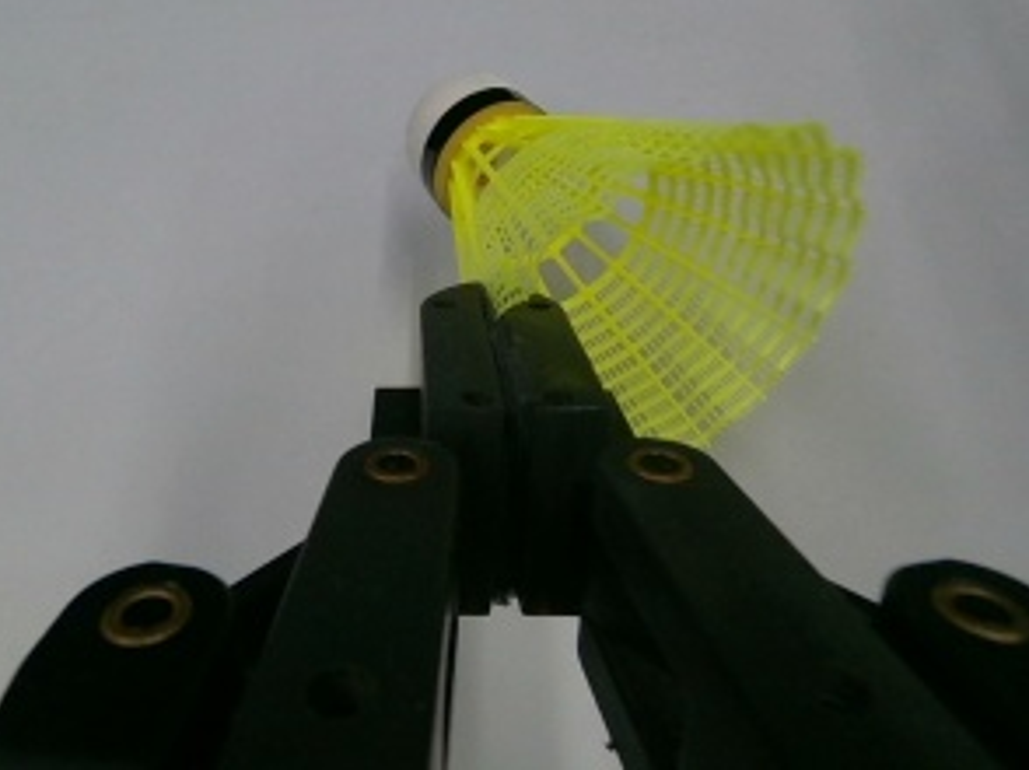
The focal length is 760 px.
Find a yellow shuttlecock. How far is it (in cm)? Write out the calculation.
Pixel: (677, 225)
Edge pixels: (457, 241), (835, 296)
Size in pixels = √((835 - 457)² + (296 - 241)²) = 382 px
Actual size ≈ 7.2 cm
Depth = focal length · actual size / size in pixels = 760 · 7.2 / 382 = 14.3 cm
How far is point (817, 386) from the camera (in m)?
0.146
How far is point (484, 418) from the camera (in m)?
0.081
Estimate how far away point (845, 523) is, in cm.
13.4
